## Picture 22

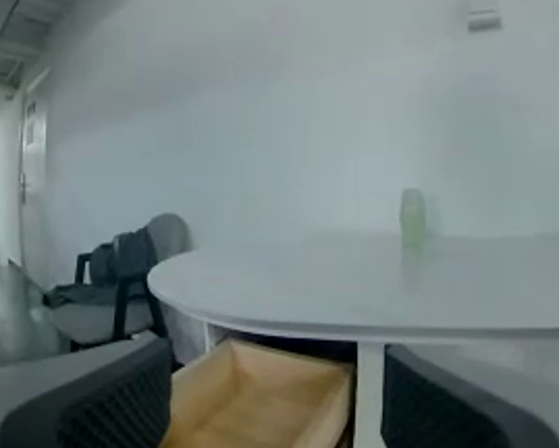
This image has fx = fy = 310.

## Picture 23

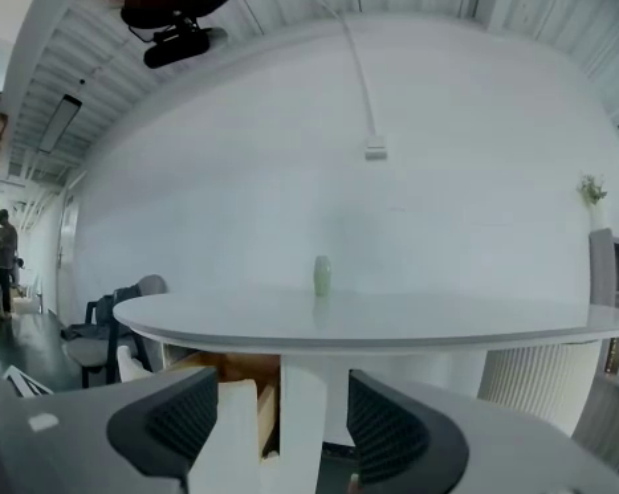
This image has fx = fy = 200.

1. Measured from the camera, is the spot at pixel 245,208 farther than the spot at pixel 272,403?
yep
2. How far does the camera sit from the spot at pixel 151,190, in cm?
around 106.7 cm
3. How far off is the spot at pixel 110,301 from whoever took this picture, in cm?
around 79.6 cm
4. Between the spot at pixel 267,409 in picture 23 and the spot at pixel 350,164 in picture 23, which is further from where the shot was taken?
the spot at pixel 350,164 in picture 23
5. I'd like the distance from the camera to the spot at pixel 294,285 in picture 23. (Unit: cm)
around 77.3 cm
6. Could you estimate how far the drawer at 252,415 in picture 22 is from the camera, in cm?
around 47.4 cm
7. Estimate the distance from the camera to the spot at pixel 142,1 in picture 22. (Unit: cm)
around 135.6 cm
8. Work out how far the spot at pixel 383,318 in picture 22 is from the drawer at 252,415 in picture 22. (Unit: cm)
around 31.8 cm
